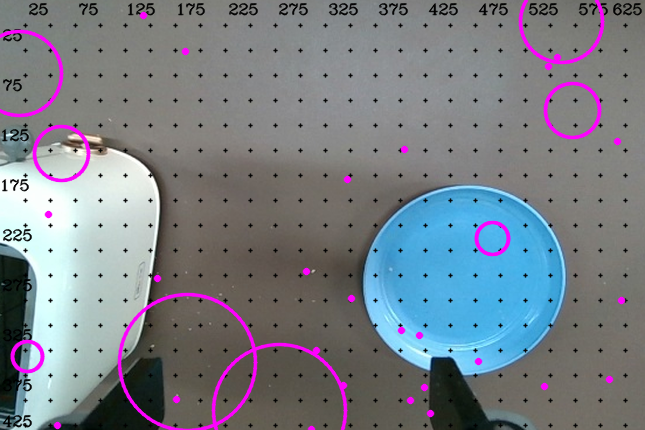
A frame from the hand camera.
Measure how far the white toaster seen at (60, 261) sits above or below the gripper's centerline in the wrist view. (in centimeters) 0.3 centimeters up
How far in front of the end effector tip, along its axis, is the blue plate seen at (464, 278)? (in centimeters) about 30.1 centimeters
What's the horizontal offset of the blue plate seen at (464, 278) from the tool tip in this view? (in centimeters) 15.3 centimeters to the right
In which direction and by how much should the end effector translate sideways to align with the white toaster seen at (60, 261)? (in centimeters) 17.5 centimeters to the left
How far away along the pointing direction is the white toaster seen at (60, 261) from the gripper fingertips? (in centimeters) about 14.9 centimeters
